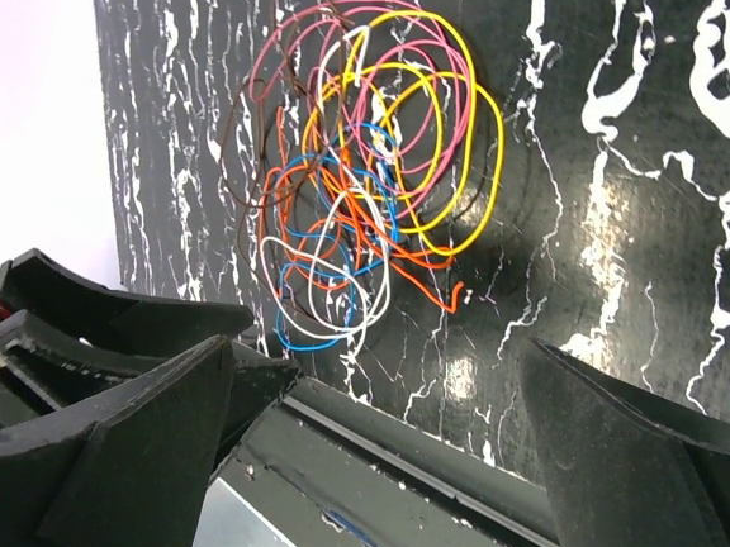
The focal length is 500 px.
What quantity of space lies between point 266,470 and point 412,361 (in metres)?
0.225

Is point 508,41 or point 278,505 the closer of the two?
point 508,41

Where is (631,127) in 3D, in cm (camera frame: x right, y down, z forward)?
(10.5, -5.7, 19.1)

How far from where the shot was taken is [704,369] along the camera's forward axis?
18.2 cm

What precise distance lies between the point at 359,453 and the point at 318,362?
7.2cm

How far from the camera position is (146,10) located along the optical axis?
52.7 cm

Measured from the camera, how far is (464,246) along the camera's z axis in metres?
0.238

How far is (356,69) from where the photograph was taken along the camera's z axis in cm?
30.1

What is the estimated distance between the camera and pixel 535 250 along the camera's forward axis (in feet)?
0.752

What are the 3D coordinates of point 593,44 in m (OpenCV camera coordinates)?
(0.093, -0.093, 0.199)

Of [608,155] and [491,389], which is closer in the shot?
[608,155]

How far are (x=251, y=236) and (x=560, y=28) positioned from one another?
0.944 ft

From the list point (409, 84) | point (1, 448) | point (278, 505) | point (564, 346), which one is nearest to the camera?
point (1, 448)

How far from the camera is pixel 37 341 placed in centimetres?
16.9

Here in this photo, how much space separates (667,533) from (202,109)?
1.554 feet

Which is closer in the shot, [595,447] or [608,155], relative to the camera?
[595,447]

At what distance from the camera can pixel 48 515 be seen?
0.067m

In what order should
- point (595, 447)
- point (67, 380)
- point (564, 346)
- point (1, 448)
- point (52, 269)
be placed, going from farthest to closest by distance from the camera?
point (52, 269), point (564, 346), point (67, 380), point (595, 447), point (1, 448)

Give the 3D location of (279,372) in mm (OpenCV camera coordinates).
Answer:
(-40, 47, 234)

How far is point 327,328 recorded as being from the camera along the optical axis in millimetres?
359

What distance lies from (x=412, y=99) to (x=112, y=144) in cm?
53.7

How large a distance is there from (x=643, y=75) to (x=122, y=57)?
1.949ft

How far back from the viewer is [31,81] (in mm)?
668
